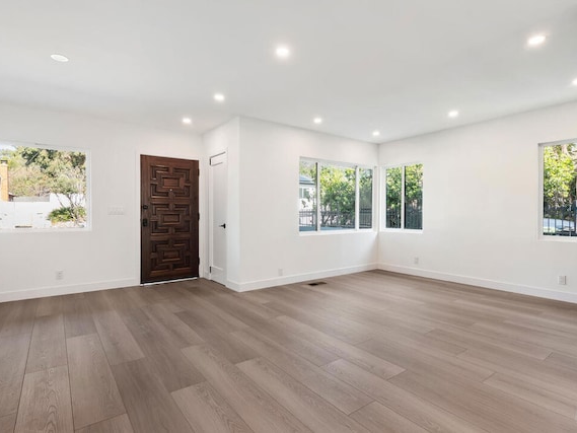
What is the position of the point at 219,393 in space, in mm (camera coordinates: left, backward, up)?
(467, -2205, -1208)

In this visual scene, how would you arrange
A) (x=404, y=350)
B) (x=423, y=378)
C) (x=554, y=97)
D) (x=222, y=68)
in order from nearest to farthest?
1. (x=423, y=378)
2. (x=404, y=350)
3. (x=222, y=68)
4. (x=554, y=97)

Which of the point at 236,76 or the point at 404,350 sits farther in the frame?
the point at 236,76

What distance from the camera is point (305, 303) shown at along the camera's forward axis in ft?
14.2

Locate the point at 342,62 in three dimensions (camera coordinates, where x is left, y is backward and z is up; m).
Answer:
(-0.54, -3.18, 1.54)

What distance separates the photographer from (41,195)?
4935 millimetres

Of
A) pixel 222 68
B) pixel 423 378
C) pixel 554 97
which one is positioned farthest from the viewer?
pixel 554 97

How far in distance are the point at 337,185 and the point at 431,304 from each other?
3.00 metres

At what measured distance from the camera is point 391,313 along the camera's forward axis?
3.86 m

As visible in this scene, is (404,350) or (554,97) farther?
(554,97)

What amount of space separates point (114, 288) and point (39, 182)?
1.92 meters

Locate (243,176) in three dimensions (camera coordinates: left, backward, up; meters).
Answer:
(0.69, -5.01, 0.62)

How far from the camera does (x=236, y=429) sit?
6.03 ft

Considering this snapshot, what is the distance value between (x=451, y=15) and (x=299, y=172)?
11.7 feet

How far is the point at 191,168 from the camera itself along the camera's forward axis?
6.01 metres

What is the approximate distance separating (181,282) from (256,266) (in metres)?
1.55

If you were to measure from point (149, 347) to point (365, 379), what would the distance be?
76.7 inches

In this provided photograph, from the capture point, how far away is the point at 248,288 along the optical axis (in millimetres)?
5032

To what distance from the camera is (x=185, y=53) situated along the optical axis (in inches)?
120

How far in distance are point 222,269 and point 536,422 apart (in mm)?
4574

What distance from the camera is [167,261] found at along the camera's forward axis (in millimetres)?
5763

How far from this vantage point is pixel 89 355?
112 inches

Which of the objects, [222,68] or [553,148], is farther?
[553,148]
